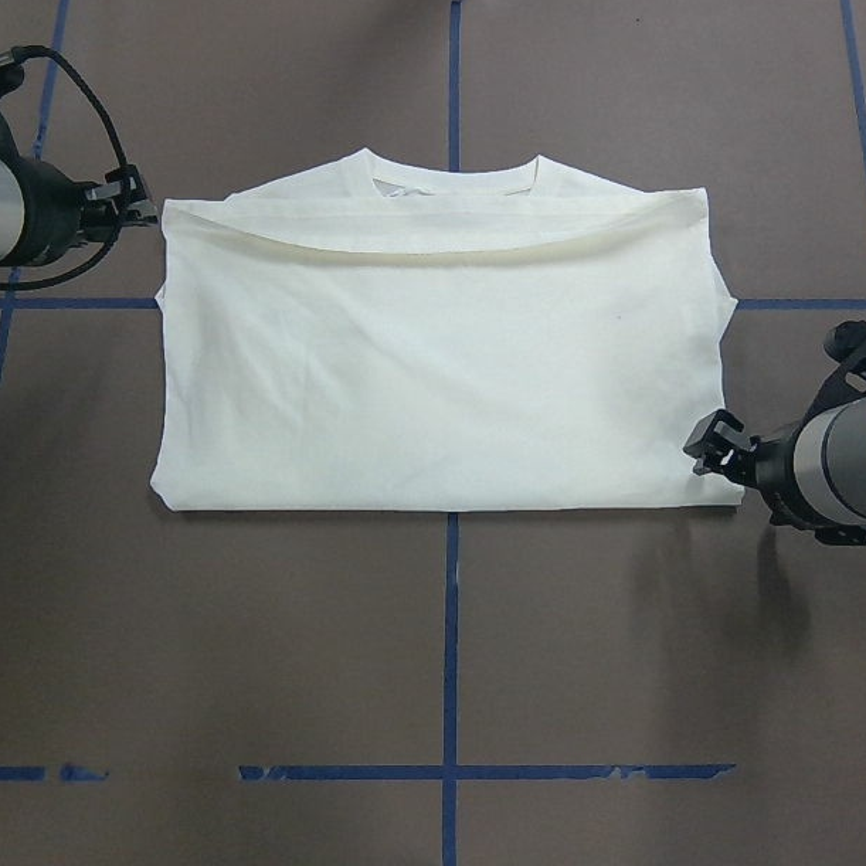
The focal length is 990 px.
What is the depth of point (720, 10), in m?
1.025
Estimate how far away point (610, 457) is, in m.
0.823
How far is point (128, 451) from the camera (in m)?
0.850
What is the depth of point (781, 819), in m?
0.750
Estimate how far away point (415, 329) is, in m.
0.885
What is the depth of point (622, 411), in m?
0.842
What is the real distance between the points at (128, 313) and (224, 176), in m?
0.161
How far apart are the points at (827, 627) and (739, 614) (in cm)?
7.0
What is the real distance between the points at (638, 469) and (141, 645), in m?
0.425
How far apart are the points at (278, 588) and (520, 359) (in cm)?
28.3
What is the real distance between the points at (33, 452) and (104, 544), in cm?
10.5
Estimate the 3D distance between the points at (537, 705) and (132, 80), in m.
0.711
